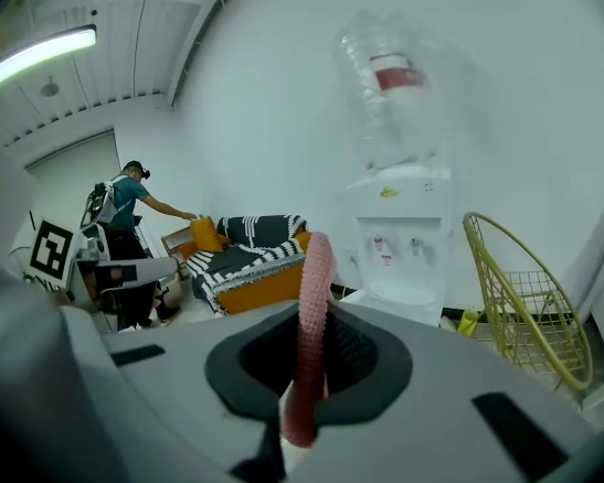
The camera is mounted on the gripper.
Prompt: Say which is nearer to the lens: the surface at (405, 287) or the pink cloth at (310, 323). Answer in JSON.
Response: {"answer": "pink cloth at (310, 323)"}

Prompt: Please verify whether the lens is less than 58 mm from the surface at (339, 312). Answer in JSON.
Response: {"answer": false}

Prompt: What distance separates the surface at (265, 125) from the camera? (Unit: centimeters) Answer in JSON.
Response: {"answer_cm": 91.4}

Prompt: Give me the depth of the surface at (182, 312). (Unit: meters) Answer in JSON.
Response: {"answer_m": 1.502}

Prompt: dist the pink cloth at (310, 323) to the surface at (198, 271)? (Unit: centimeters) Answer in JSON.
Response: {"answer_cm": 164.8}

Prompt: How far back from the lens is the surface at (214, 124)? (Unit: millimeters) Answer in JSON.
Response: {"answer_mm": 1316}

